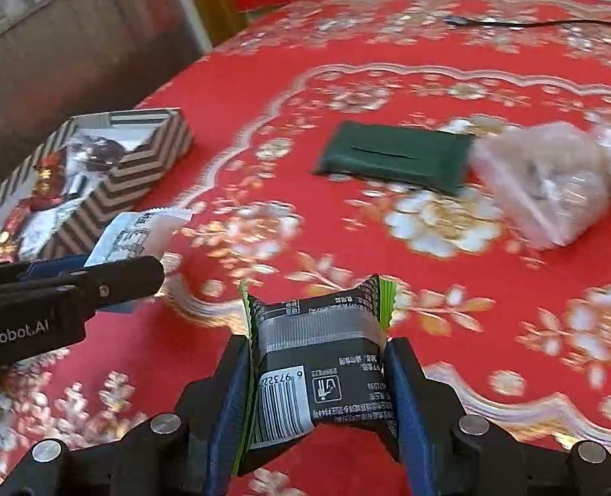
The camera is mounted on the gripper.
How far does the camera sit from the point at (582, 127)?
8.7 inches
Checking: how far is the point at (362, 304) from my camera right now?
4.5 inches
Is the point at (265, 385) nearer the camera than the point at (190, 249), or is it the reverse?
The point at (265, 385)
